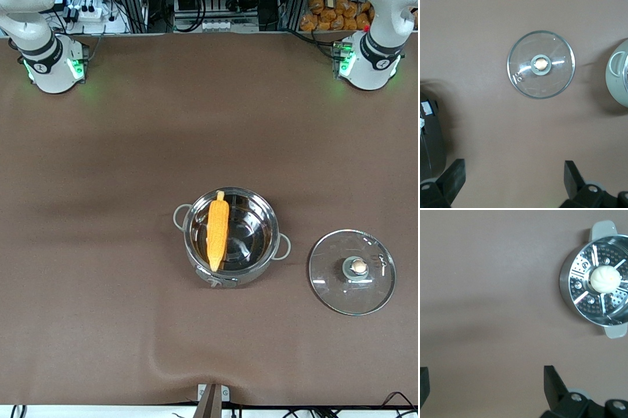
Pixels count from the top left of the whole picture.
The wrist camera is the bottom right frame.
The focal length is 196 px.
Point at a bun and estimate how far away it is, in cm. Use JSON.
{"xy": [605, 278], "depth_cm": 52.8}
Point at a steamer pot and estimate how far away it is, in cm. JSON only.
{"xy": [627, 306], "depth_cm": 56.8}
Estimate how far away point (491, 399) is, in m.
0.614
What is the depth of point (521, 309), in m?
0.580
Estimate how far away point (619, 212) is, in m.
0.549
